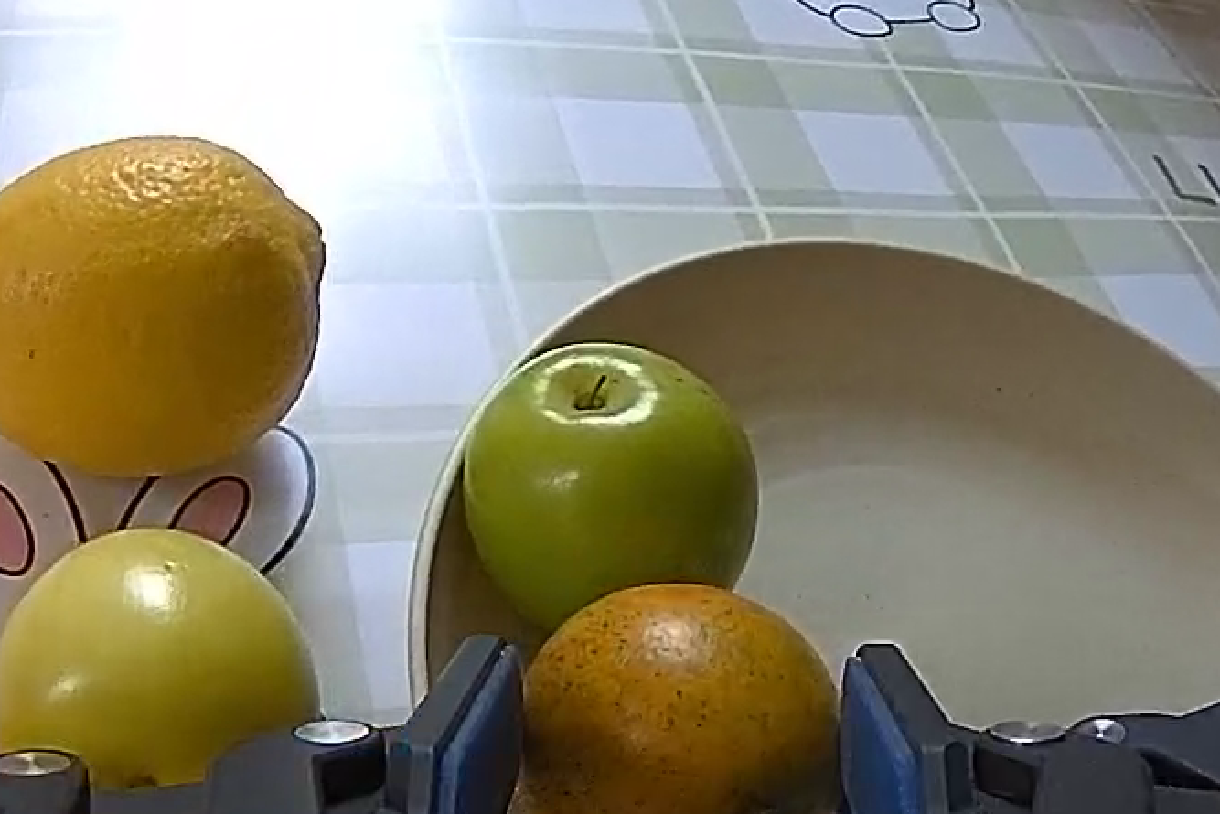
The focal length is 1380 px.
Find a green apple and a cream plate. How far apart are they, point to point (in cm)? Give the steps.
Green apple: at (608, 476), depth ≈ 19.3 cm
Cream plate: at (1085, 507), depth ≈ 27.0 cm
Difference in the image plane ≈ 9.4 cm
Depth difference = 27.0 − 19.3 = 7.7 cm
Straight-line distance = √(difference in the image plane² + depth difference²) = √(9.4² + 7.7²) = 12.2 cm
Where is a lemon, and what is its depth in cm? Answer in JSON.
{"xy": [134, 302], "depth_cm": 18.7}
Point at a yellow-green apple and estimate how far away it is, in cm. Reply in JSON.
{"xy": [154, 663], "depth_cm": 15.6}
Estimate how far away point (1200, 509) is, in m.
0.268
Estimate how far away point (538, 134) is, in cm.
31.1
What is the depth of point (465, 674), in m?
0.130
